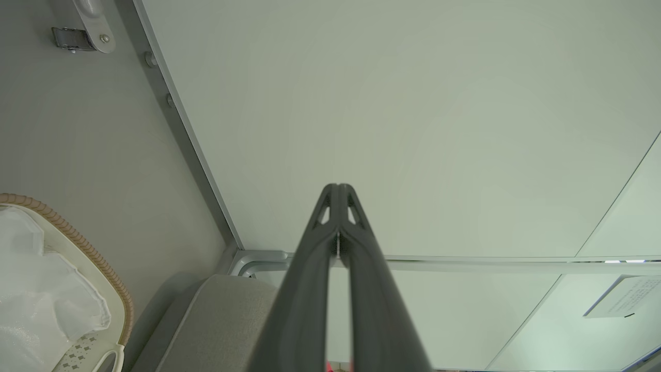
Give me the depth of pixel (567, 157). -> Roughly 0.571 m.
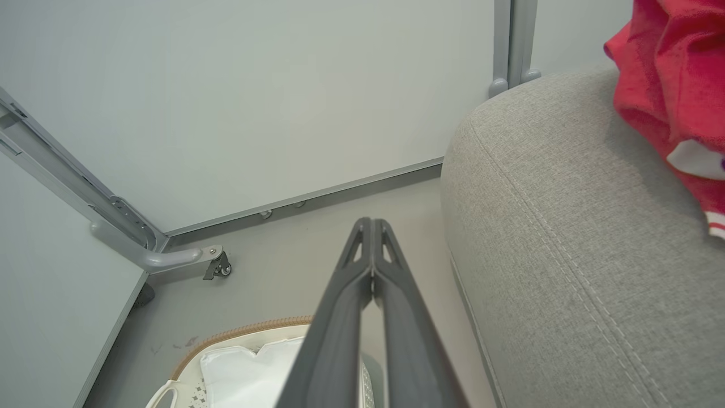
Give me the depth of pixel (184, 290). -> Roughly 0.722 m.
